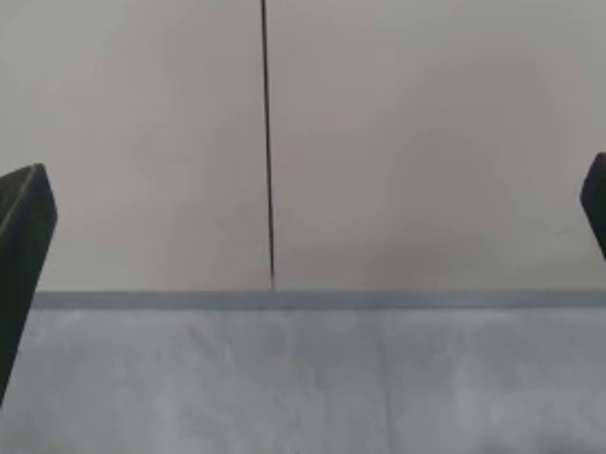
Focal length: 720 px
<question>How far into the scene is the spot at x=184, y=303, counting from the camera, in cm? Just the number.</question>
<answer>80.5</answer>
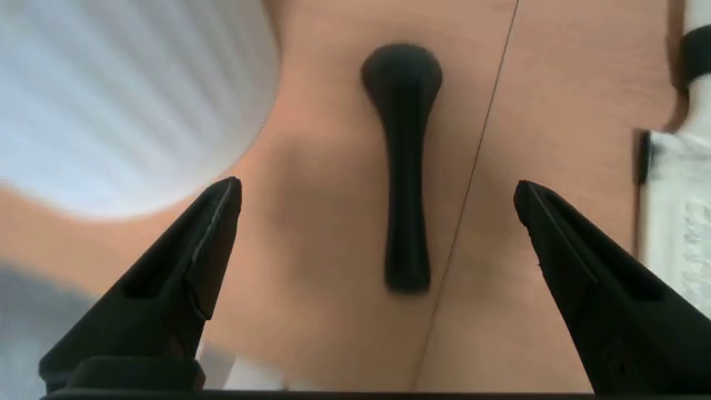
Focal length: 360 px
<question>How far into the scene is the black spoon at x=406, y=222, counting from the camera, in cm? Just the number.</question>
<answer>17.8</answer>
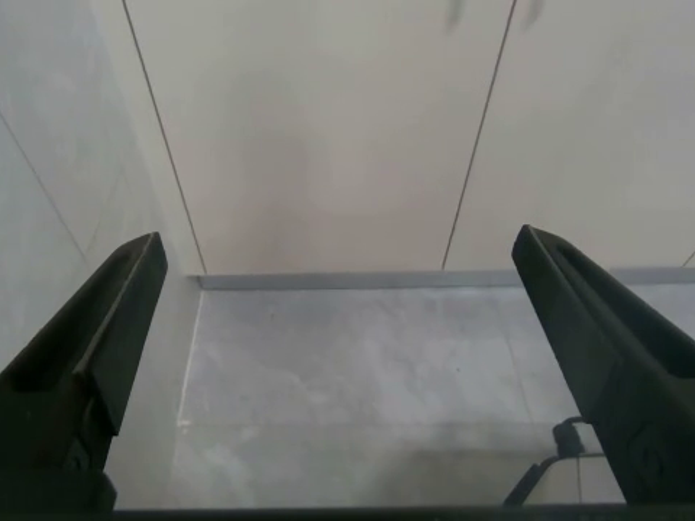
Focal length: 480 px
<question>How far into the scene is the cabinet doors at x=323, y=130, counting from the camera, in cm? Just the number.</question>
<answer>57.7</answer>
